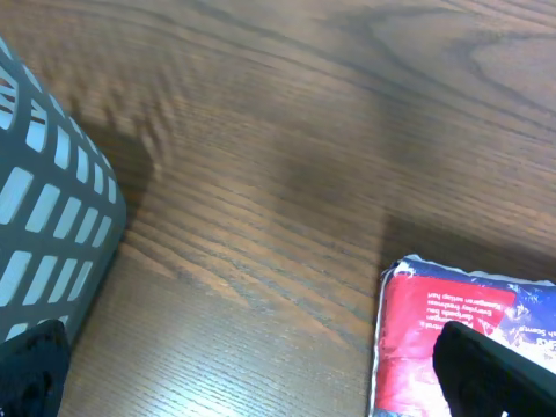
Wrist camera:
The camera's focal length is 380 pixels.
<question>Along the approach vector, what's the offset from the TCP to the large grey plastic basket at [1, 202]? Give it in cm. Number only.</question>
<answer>6.5</answer>
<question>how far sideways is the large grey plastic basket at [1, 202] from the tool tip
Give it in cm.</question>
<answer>left by 9.9</answer>
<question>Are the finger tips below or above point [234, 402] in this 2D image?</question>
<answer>above</answer>
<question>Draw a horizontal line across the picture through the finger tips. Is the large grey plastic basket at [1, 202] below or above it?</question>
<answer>above</answer>
